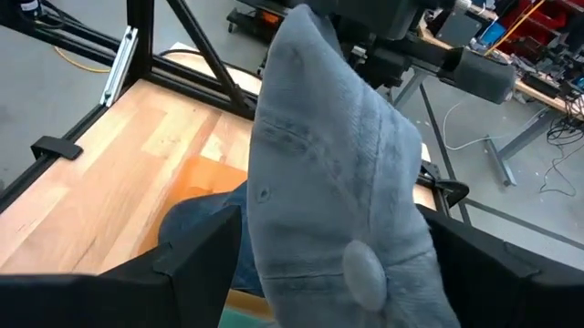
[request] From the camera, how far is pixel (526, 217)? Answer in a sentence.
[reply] That's 2.39m.
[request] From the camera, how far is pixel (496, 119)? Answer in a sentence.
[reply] That's 3.49m.
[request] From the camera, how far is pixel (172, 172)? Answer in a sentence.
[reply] That's 0.50m.
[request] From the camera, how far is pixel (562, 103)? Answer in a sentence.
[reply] That's 2.10m.
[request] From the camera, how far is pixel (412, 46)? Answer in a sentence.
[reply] That's 0.19m.
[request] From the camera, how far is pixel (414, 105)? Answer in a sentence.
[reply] That's 2.97m.
